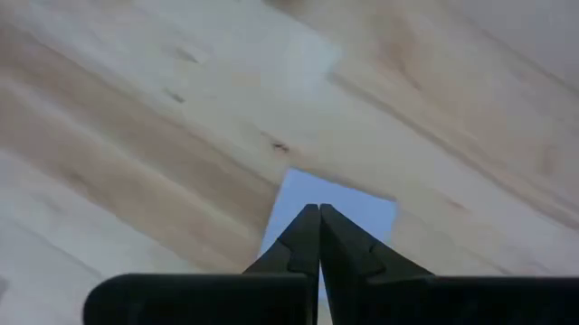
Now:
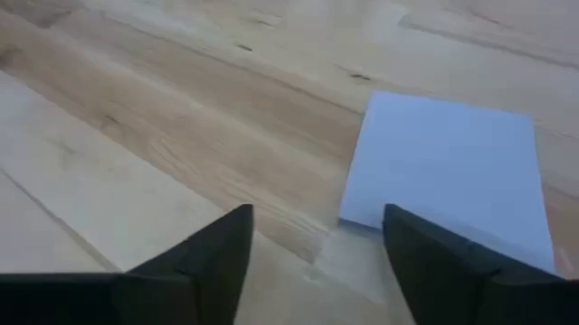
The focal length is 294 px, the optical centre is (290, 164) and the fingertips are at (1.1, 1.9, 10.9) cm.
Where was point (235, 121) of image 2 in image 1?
[178, 185]
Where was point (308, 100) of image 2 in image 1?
[235, 169]
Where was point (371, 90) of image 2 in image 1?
[287, 166]
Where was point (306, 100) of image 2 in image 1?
[234, 169]
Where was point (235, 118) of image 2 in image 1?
[178, 182]
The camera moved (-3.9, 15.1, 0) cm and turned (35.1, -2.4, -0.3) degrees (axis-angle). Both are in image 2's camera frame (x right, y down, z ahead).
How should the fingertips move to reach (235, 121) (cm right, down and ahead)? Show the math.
In image 1: (178, 185)
Lens distortion: small
Without the rotation = (178, 185) rotated by (-35.1, 2.4, 0.3) degrees = (162, 400)
Parallax in y = 400 - 121 = 279 px
Pixels from centre = 400 - 164 = 236 px
Depth = (focal length * move down - pixels from centre * move ahead) / parallax = (294 * 15.1 - 236 * 0) / 279 = (4439.4 - 0) / 279 = 4439.4 / 279 = 15.9 cm
Right of the camera = (x - centre x) * depth / focal length = (235 - 290) * 15.9 / 294 = -3.0 cm
Down from the camera = (y - centre y) * depth / focal length = (121 - 164) * 15.9 / 294 = -2.3 cm
From the fingertips = (right, down, depth) - fingertips = (-3.0, -2.3, 15.9) - (1.1, 1.9, 10.9) = (-4.1, -4.2, 5.0) cm
If I closed now, would that point be between the fingertips? no
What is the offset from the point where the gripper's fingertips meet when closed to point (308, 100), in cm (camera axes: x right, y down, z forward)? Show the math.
In image 1: (235, 169)
Lens distortion: small
Without the rotation = (235, 169) rotated by (-35.1, 2.4, 0.3) degrees = (236, 377)
Parallax in y = 377 - 100 = 277 px
Pixels from centre = 377 - 164 = 213 px
Depth = (focal length * move down - pixels from centre * move ahead) / parallax = (294 * 15.1 - 213 * 0) / 277 = (4439.4 - 0) / 277 = 4439.4 / 277 = 16.0 cm
Right of the camera = (x - centre x) * depth / focal length = (308 - 290) * 16.0 / 294 = 1.0 cm
Down from the camera = (y - centre y) * depth / focal length = (100 - 164) * 16.0 / 294 = -3.5 cm
From the fingertips = (right, down, depth) - fingertips = (1.0, -3.5, 16.0) - (1.1, 1.9, 10.9) = (-0.1, -5.4, 5.1) cm
If I closed now, would that point be between the fingertips? no
